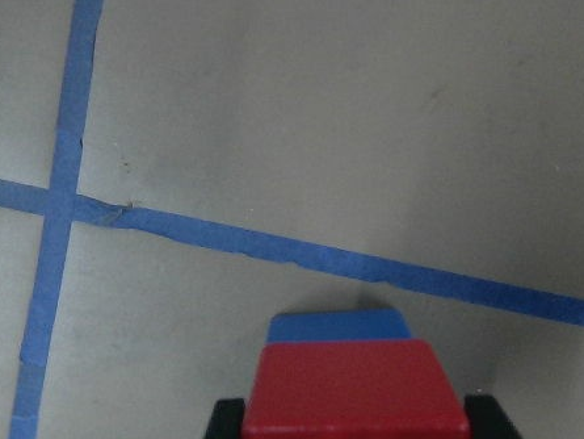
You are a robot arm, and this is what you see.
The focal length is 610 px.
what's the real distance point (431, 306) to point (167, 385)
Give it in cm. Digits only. 10.3
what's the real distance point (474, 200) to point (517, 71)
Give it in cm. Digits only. 4.7
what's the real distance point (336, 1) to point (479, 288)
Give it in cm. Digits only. 11.4
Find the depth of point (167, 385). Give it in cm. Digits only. 23.3
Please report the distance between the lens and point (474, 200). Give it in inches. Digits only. 8.6
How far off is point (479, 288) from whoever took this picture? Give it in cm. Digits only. 22.3
